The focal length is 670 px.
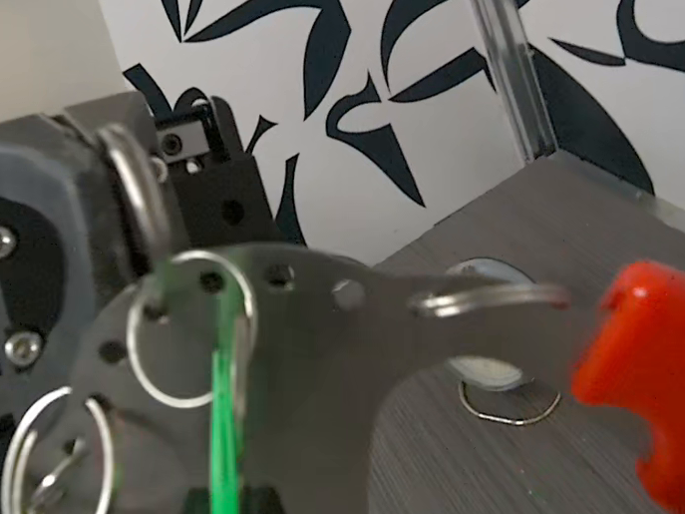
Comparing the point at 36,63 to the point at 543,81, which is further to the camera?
the point at 543,81

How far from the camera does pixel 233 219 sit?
0.182m

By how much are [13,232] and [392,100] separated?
64.0cm

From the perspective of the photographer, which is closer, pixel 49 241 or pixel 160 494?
pixel 160 494

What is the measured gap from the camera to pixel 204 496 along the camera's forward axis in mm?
90

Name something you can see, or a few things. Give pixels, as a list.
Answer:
- wire ring (518, 422)
- silver holed plate (322, 348)

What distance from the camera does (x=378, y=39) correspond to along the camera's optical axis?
2.307 feet

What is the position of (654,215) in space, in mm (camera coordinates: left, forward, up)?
(-267, 636, 40)

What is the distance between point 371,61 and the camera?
2.330ft

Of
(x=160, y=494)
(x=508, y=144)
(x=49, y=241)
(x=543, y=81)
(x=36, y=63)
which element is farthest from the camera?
(x=508, y=144)

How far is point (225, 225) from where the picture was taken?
0.586ft

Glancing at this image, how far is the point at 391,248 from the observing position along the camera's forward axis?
2.704 feet

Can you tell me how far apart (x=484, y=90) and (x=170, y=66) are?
0.361 metres

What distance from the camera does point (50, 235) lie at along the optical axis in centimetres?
13.4

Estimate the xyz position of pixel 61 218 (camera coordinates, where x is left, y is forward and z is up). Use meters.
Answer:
(0.042, 0.095, 0.005)

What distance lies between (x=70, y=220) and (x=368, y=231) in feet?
2.345

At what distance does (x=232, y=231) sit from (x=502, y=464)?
39.8cm

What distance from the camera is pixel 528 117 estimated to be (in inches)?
30.70
